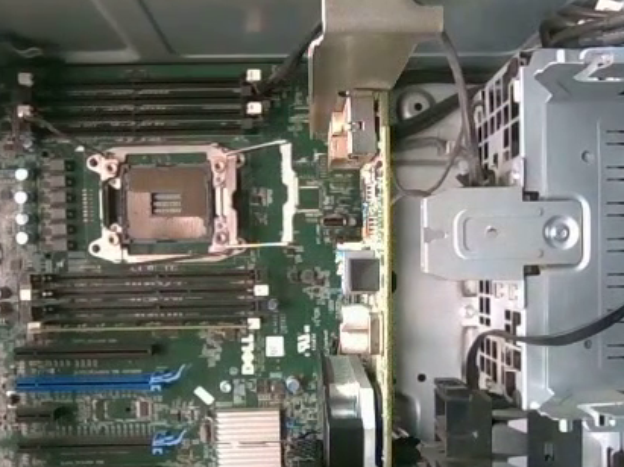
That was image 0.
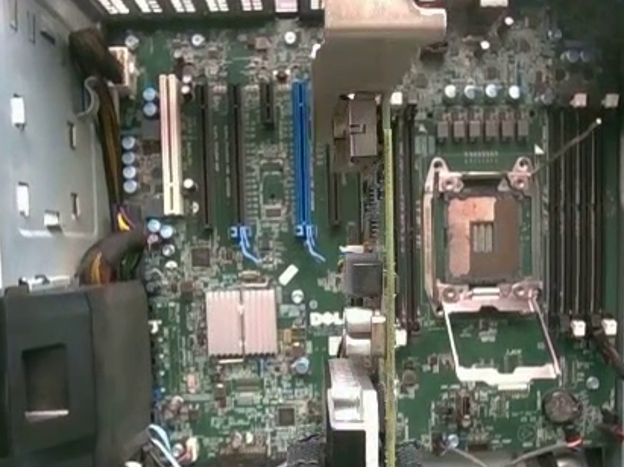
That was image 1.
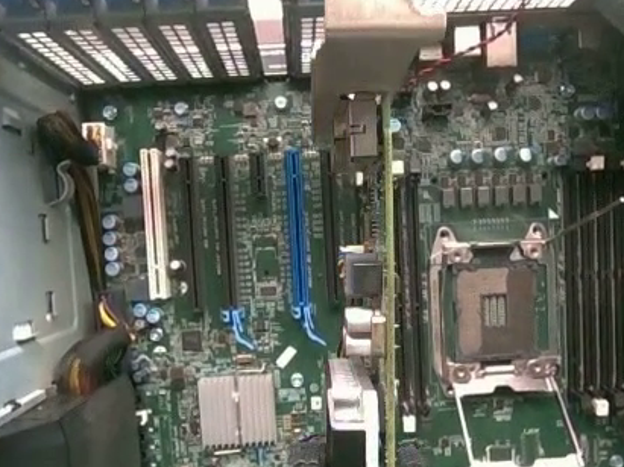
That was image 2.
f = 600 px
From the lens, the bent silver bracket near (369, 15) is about 11.5 cm away.
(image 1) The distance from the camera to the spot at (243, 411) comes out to 38.5 cm.
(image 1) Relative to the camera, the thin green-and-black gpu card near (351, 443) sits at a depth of 12.3 cm.
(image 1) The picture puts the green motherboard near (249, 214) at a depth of 38.8 cm.
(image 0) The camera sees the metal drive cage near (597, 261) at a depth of 31.4 cm.
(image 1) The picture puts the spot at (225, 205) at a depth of 38.8 cm.
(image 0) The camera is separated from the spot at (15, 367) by 38.9 cm.
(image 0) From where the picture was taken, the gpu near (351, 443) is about 12.8 cm away.
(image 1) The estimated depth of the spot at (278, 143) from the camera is 38.9 cm.
